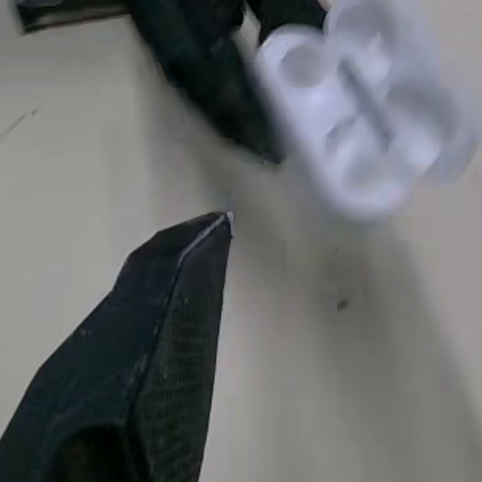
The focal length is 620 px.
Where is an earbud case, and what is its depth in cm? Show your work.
Location: (360, 110)
Endpoints: (291, 147), (438, 61)
Size in the image = √((438 − 291)² + (147 − 61)²) = 170 px
Actual size ≈ 4.2 cm
Depth = focal length × actual size / size in the image = 620 × 4.2 / 170 = 15.3 cm
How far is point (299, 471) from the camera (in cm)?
20.2
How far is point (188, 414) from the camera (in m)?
0.076
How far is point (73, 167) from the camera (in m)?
0.253
